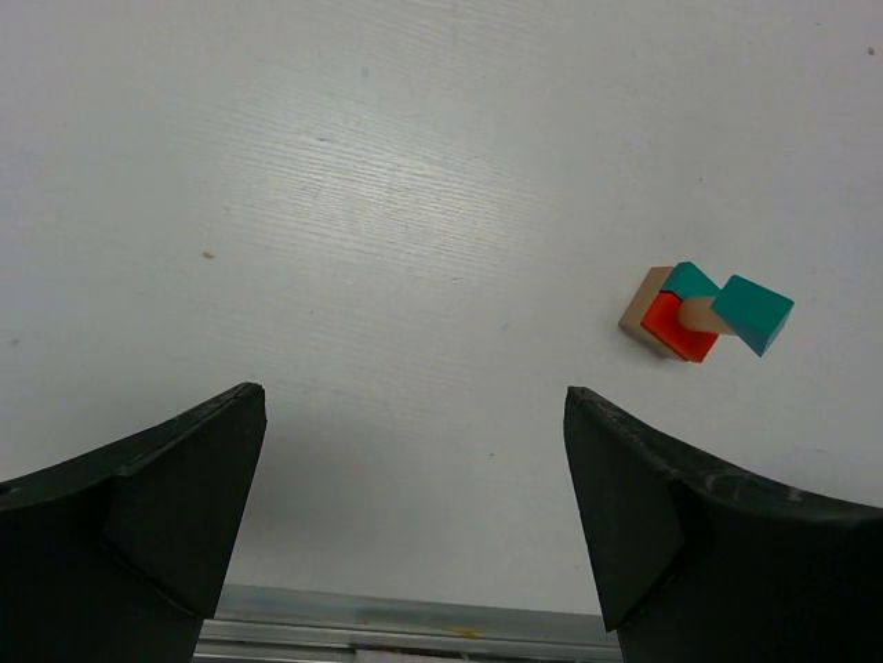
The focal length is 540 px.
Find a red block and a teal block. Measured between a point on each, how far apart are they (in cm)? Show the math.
Red block: pixel (691, 344), depth ≈ 37.2 cm
Teal block: pixel (755, 311), depth ≈ 30.5 cm
Offset in the image plane ≈ 2.0 cm
Depth offset = 37.2 - 30.5 = 6.7 cm
Distance = √(offset in the image plane² + depth offset²) = √(2.0² + 6.7²) = 7.0 cm
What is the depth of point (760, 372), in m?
0.43
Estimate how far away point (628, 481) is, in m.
0.10
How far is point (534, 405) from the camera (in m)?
0.39
